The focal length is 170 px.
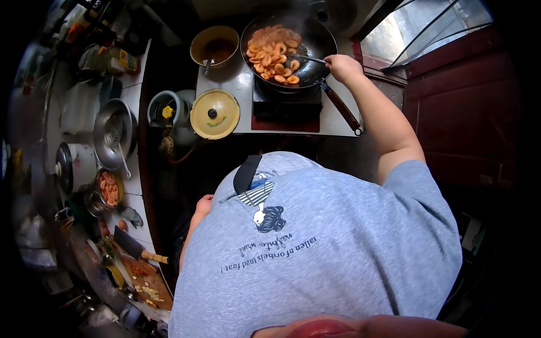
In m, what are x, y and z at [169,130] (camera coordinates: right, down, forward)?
(-0.470, -0.139, 0.737)

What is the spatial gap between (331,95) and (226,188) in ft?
1.430

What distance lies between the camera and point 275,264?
156mm

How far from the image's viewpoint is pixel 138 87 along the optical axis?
559mm

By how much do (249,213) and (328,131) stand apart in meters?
0.662

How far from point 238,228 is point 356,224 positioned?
0.141 m

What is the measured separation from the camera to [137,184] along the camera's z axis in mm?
609

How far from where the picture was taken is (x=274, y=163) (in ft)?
1.152

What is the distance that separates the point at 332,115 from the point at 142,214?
39.49 inches

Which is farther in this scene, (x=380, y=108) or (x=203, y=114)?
(x=203, y=114)

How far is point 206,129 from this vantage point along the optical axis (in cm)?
75.4

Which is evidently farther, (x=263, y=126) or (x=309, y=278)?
(x=263, y=126)

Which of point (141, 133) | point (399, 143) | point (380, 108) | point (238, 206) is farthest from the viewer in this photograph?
point (141, 133)

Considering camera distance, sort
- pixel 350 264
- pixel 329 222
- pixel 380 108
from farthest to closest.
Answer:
pixel 380 108, pixel 329 222, pixel 350 264

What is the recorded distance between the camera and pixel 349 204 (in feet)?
0.586

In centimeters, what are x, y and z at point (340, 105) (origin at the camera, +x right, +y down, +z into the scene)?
(24.2, -17.6, 51.4)

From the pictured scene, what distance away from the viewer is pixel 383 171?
0.945 ft

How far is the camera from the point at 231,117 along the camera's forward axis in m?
0.754

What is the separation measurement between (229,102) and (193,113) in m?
0.184

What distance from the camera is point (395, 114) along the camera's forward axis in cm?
27.9

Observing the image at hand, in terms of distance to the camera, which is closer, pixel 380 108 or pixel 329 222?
pixel 329 222

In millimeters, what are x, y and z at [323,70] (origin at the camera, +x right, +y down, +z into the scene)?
(213, -332, 562)

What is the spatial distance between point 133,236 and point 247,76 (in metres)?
0.980
